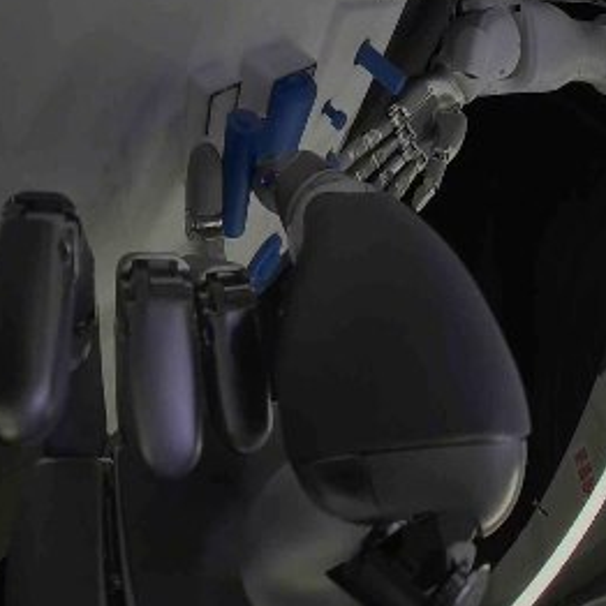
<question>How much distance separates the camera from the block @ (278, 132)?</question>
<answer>13.9 cm</answer>
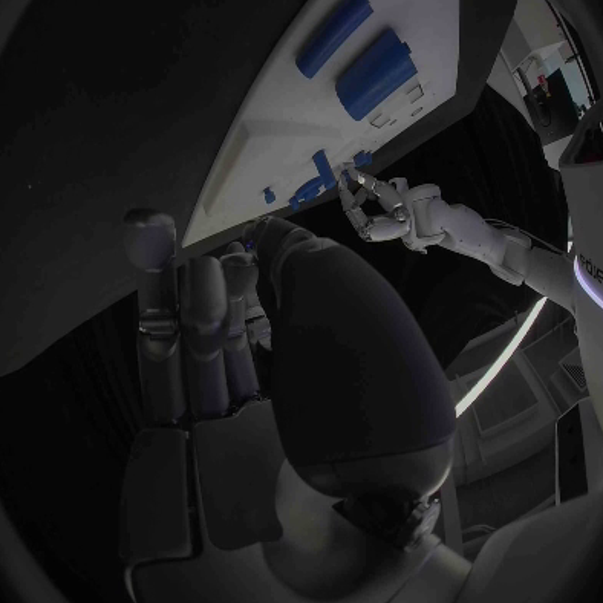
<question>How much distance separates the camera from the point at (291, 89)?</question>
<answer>10.9 cm</answer>
